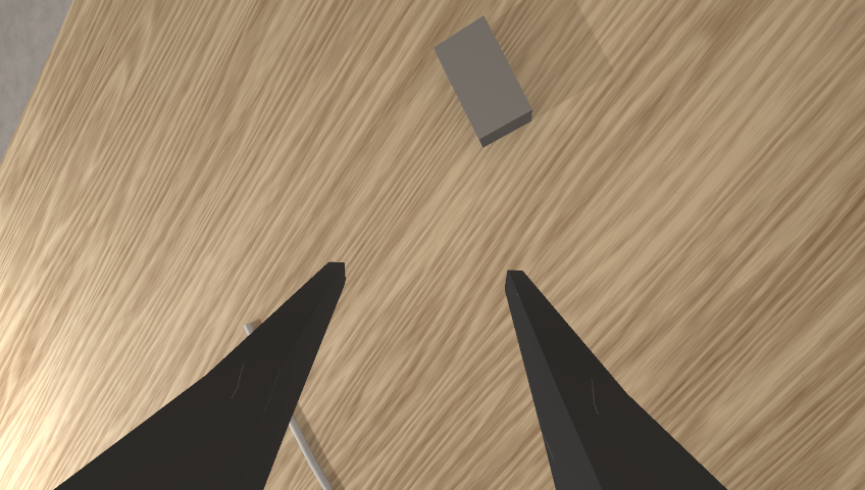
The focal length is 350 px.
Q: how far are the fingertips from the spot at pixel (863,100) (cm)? 23.4
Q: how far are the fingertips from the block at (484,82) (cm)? 12.7
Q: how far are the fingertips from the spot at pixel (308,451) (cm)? 20.1
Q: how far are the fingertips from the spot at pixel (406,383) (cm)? 13.4
